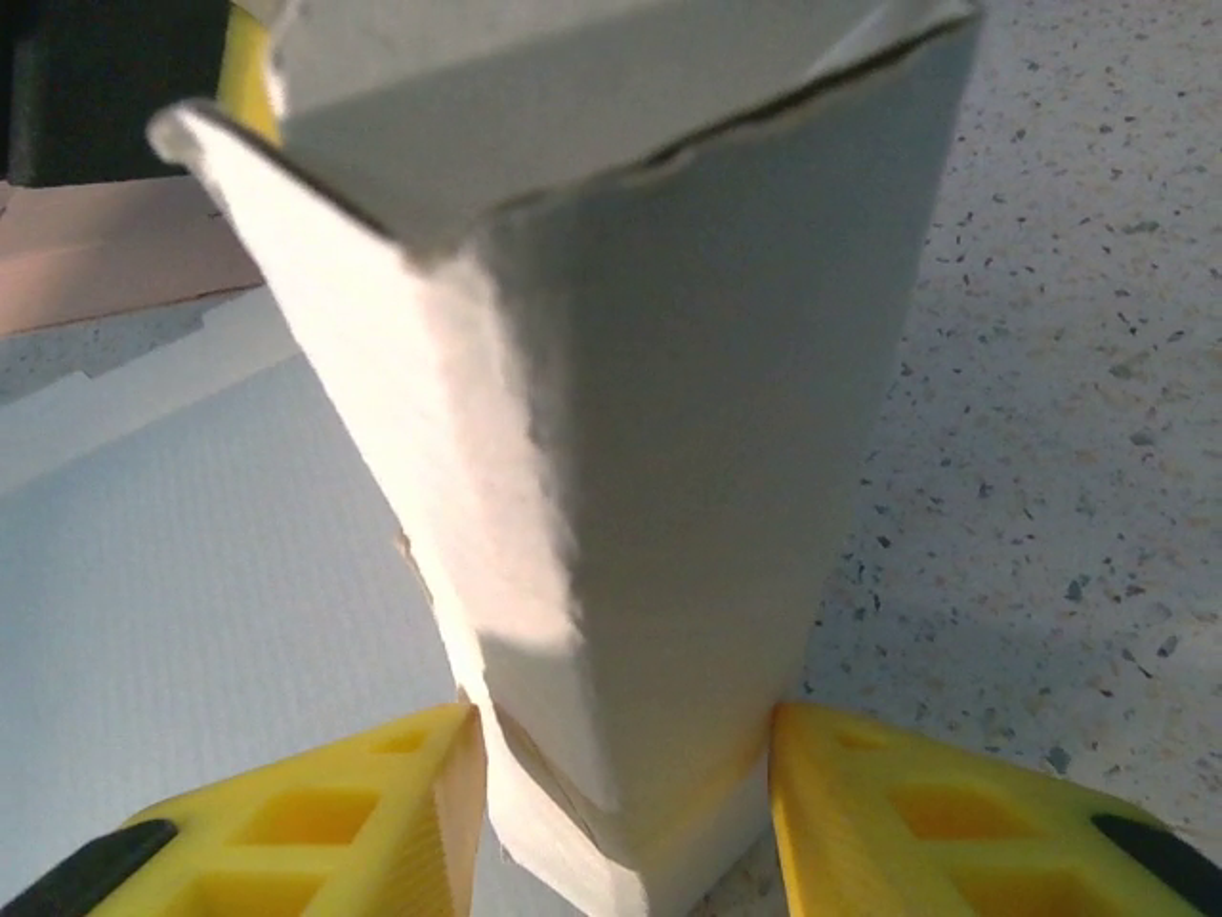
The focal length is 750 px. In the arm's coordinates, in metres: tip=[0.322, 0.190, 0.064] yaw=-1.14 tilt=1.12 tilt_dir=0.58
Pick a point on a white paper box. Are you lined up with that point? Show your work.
White paper box: pixel (587, 253)
Spot straight below the gripper: (625, 743)
Error right in the image: about 0.018 m (measured in the arm's xy plane; from this camera angle, the point appears left of the landing spot)
Error up in the image: about 0.006 m
Image right, in the arm's axes = (cos(yaw), sin(yaw)) = (cos(-1.14), sin(-1.14)) = (0.418, -0.909)
Image up, in the arm's axes = (-sin(yaw), cos(yaw)) = (0.909, 0.418)
Move = error right * image right + error up * image up = 0.018 * (0.418, -0.909) + 0.006 * (0.909, 0.418) = (0.013, -0.014) m
Target = tip + move = (0.322, 0.190) + (0.013, -0.014) = (0.335, 0.176) m
Length of the move = sqrt(0.013^2 + (-0.014)^2) = 0.019 m
Lined up (within 0.02 m)? 0.019 < 0.02, so yes
